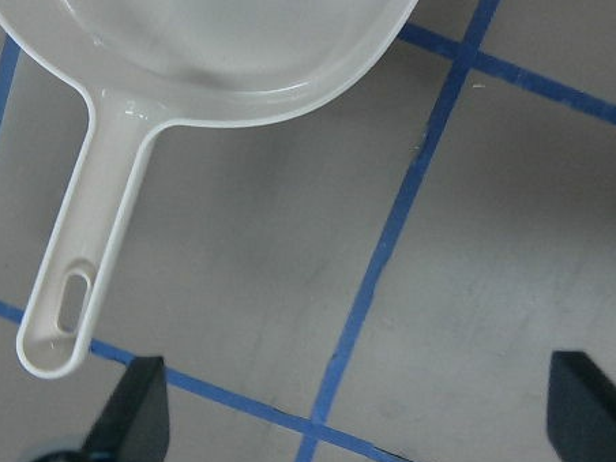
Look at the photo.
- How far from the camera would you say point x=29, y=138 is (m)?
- 0.368 meters
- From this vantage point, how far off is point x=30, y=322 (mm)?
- 295 millimeters
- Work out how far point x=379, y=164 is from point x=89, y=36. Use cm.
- 17.3 centimeters
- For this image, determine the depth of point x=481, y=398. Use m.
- 0.380 meters
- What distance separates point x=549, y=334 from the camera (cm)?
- 36.7 centimeters
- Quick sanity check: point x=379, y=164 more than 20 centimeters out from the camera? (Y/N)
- Y
